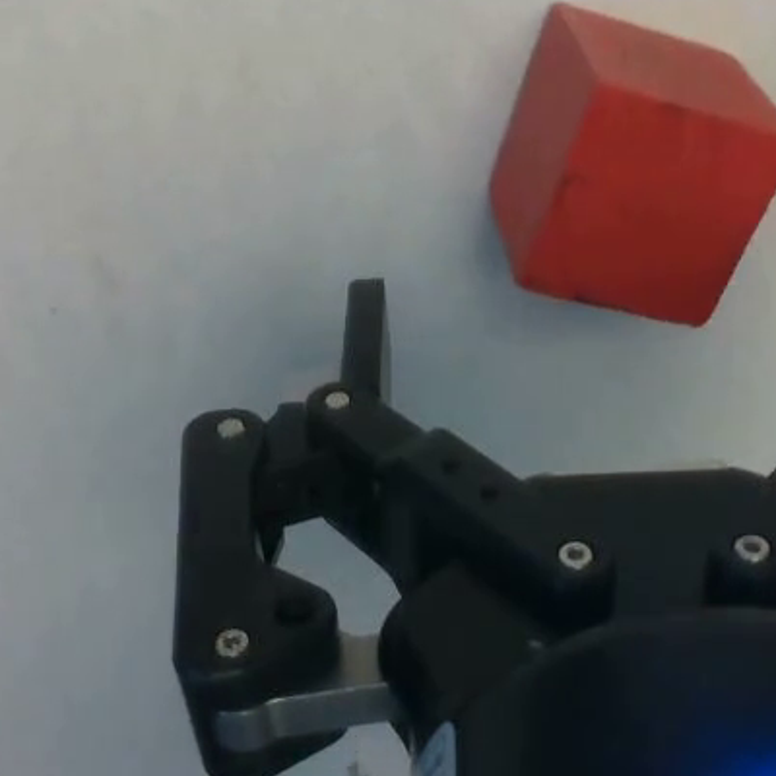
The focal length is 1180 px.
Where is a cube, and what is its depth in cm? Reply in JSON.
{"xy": [645, 160], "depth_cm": 24.4}
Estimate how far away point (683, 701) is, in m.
0.113
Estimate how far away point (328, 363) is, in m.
0.326
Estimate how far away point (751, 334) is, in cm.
33.9
